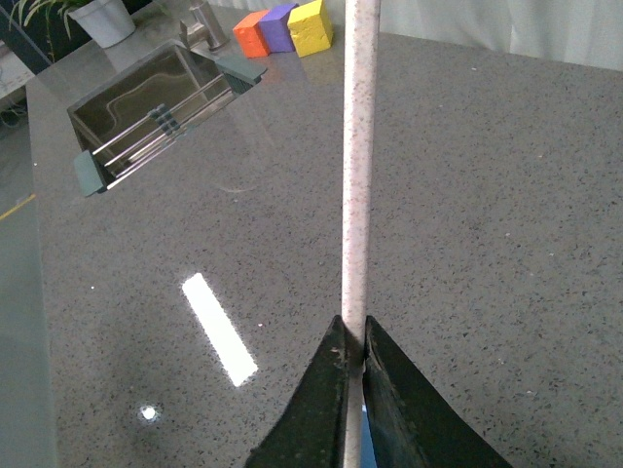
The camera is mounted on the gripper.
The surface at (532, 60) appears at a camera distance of 450 mm.
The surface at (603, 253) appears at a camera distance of 277 mm.
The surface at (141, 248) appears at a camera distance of 484 mm.
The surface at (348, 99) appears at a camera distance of 78 mm.
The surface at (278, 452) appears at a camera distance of 58 mm.
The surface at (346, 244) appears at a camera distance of 87 mm.
